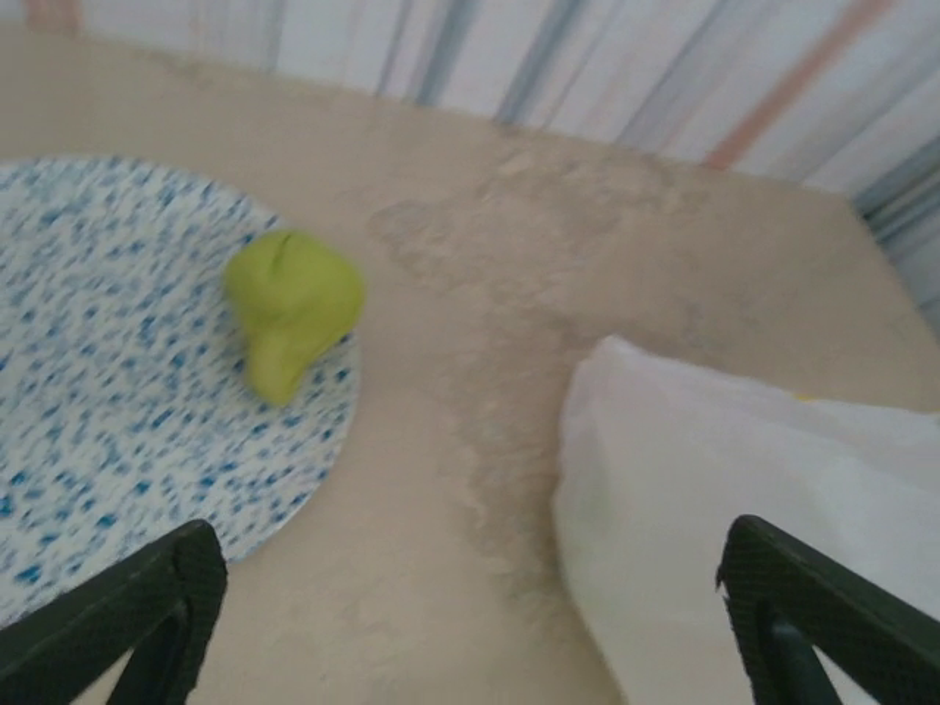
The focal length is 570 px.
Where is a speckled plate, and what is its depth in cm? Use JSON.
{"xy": [118, 382], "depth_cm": 28.8}
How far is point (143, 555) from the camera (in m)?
0.08
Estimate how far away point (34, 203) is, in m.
0.31
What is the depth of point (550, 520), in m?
0.35
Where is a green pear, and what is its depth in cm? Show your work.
Pixel: (291, 306)
Opposite edges: (227, 263), (328, 349)
Size in pixels = √((328 - 227)² + (349 - 263)²) = 133 px
Physical size ≈ 6.7 cm
Depth = focal length × physical size / size in pixels = 570 × 6.7 / 133 = 28.7 cm
